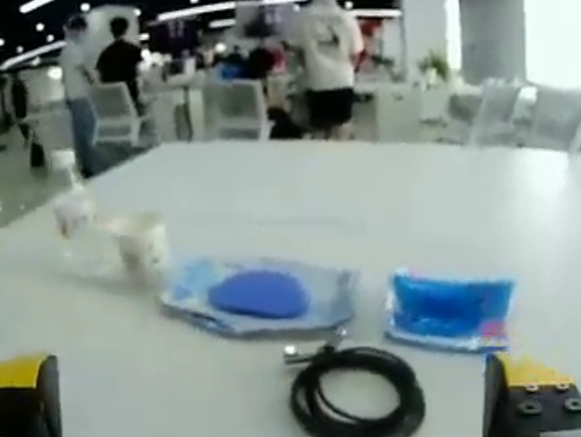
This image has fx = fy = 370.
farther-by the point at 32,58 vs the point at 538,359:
3.765 m
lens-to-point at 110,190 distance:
0.817 m
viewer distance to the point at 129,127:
2.775 m
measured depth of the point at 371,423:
0.242 m
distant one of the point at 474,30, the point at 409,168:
the point at 474,30
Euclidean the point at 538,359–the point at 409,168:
0.643 m
